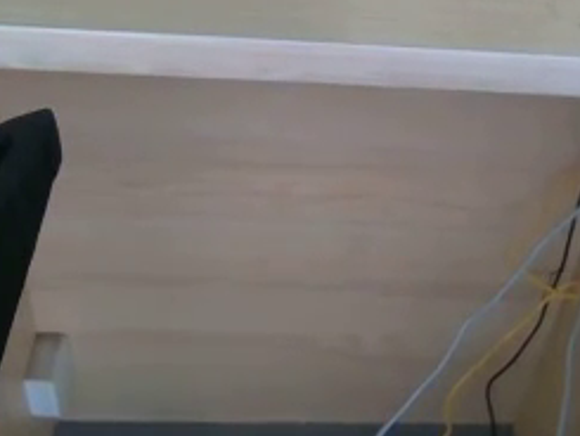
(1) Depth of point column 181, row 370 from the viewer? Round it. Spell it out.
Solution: One hundred nineteen centimetres.
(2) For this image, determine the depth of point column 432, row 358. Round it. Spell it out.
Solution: One hundred seventeen centimetres.
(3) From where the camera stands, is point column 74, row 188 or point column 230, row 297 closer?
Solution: Point column 74, row 188.
